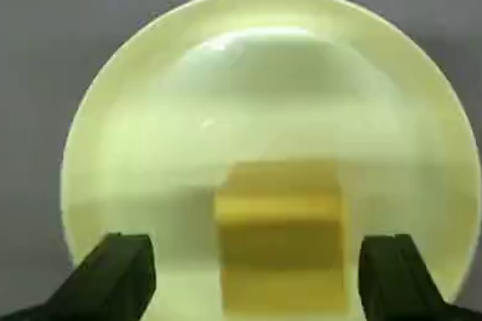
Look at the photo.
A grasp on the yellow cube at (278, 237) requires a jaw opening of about 47 millimeters.
